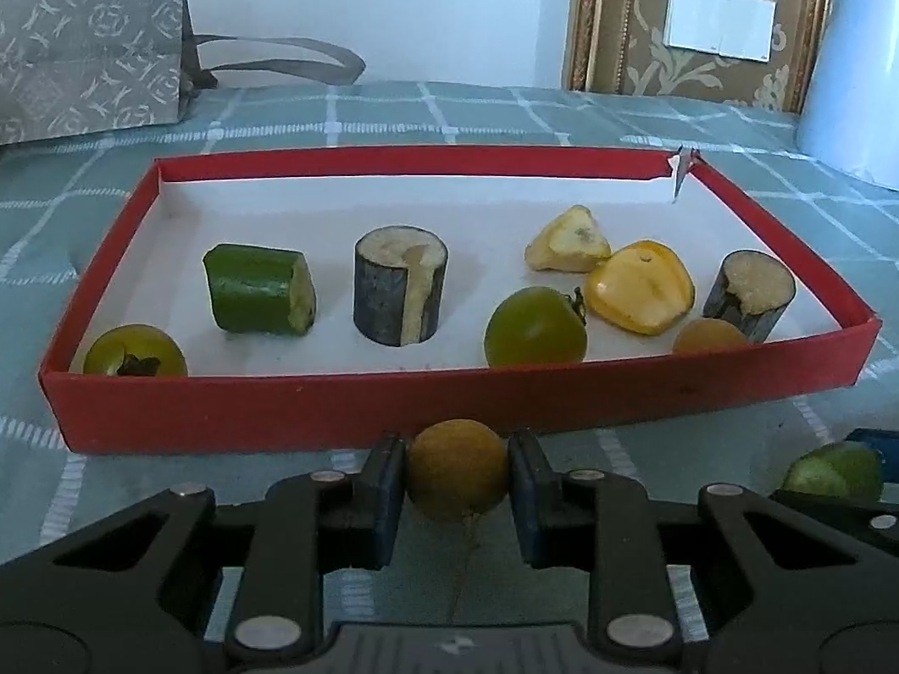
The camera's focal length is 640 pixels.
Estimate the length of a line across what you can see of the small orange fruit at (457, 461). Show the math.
Actual span ≈ 2.4 cm
Edge pixels: (457, 419), (457, 521)
Span in pixels = 521 − 419 = 102 px
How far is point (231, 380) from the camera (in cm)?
17.0
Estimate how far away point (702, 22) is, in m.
0.74
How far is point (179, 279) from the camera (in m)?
0.27
